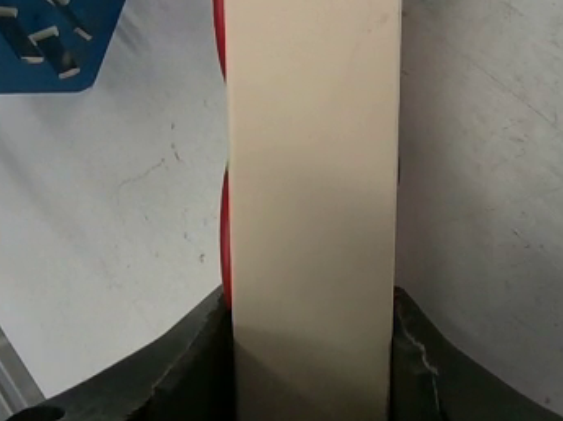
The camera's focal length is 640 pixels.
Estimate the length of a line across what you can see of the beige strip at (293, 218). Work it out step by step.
Actual size ≈ 2.7 cm
Edge pixels: (232, 218), (394, 218)
Apparent size = 394 − 232 = 162 px
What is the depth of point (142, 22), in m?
0.198
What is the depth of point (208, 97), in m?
0.185
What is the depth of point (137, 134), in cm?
21.0
